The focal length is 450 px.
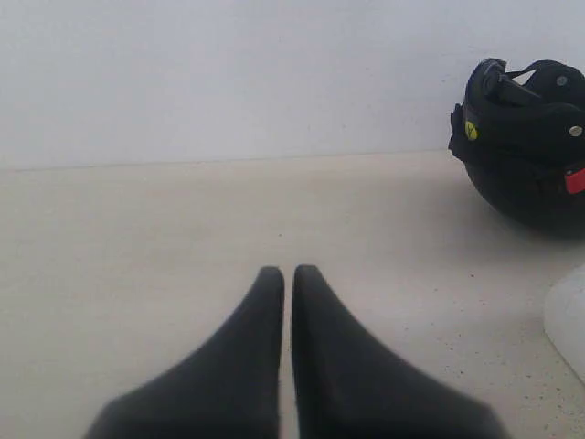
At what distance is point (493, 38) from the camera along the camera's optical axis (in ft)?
2.097

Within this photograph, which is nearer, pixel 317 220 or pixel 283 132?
pixel 317 220

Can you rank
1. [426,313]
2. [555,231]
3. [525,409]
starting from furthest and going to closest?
[555,231], [426,313], [525,409]

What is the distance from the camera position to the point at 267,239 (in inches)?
19.79

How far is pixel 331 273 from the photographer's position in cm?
44.6

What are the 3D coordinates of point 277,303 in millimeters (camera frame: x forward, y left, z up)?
(95, 3, -22)

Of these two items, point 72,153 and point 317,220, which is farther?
point 72,153

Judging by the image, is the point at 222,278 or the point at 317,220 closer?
the point at 222,278

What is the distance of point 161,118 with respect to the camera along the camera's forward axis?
65.1 centimetres

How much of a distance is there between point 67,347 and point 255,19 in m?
0.444

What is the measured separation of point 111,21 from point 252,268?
37.2 cm

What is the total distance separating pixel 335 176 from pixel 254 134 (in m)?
0.140

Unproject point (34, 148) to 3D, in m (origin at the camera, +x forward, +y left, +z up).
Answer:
(0.654, 0.369, 0.073)

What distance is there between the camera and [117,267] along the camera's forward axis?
0.463 m

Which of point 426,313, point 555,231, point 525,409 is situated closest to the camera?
point 525,409

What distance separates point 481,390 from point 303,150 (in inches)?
17.59

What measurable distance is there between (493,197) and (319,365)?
1.389 feet

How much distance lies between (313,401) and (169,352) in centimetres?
32.5

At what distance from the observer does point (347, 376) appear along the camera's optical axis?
0.217 feet

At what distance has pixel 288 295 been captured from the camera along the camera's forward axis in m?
0.106

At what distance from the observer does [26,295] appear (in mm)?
428

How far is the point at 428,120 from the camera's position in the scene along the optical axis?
2.278 feet

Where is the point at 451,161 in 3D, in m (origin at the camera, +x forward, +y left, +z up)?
(0.683, -0.243, 0.057)
